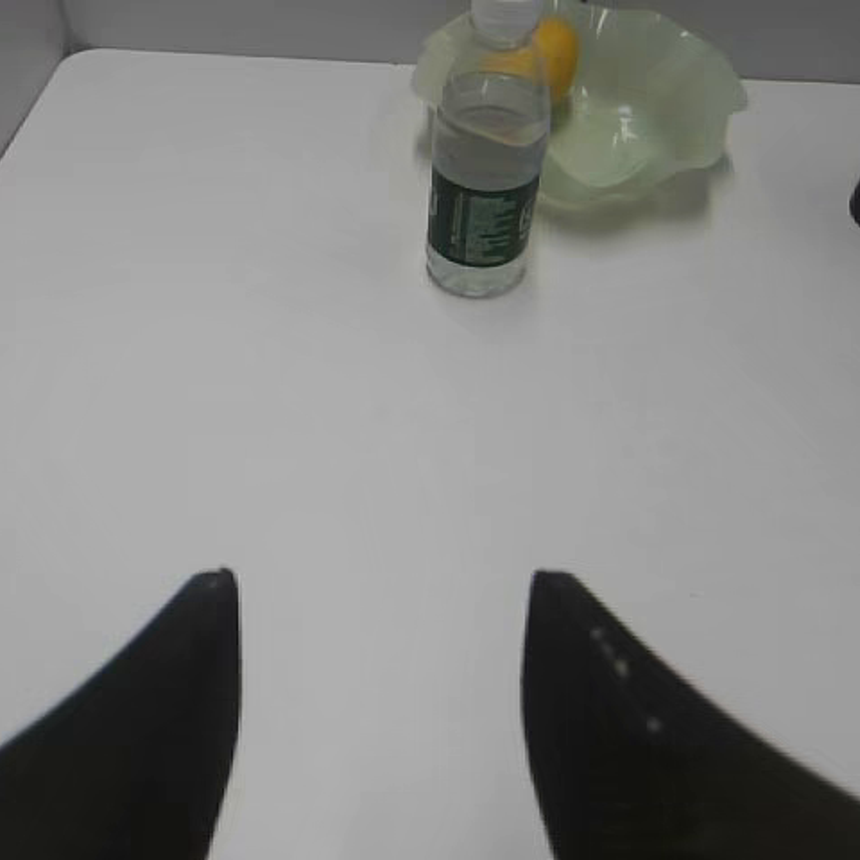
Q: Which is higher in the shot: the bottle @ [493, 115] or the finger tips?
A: The bottle @ [493, 115].
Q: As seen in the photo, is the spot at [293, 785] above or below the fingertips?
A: Below.
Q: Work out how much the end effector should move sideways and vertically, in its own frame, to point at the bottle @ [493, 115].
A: Right 0.061 m, up 0.047 m.
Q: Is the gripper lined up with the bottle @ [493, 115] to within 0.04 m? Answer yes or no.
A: No.
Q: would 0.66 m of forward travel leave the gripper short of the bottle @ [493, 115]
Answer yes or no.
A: No.
